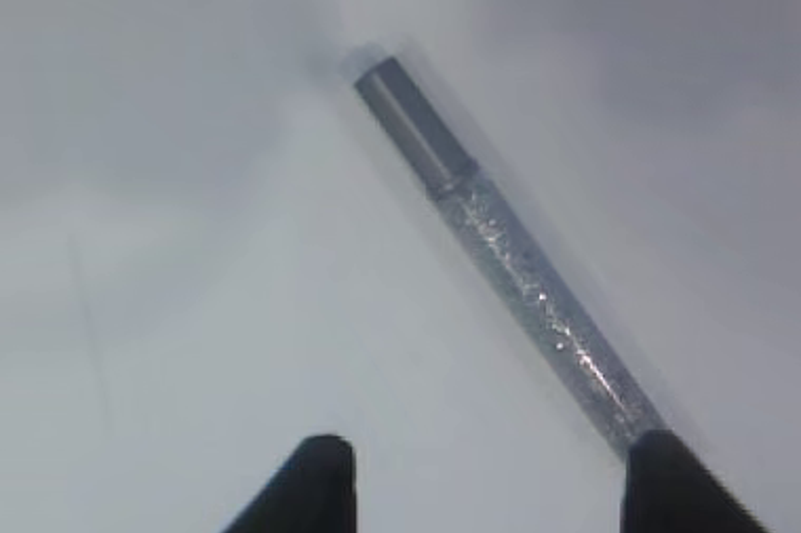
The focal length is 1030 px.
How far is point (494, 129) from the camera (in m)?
0.24
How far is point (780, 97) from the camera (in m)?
0.26
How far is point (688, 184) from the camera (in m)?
0.26
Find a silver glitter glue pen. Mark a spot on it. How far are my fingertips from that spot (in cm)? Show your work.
Where the fingertips would meet: at (492, 506), depth: about 12.0 cm
Silver glitter glue pen: at (464, 194), depth: about 23.6 cm
Forward = object depth - fingertip depth = 23.6 - 12.0 = 11.6 cm
Right of the fingertips: about -0.4 cm
Down from the fingertips: about -4.1 cm
Distance = sqrt(forward^2 + right^2 + down^2) = sqrt(11.6^2 + (-0.4)^2 + (-4.1)^2) = 12.3 cm
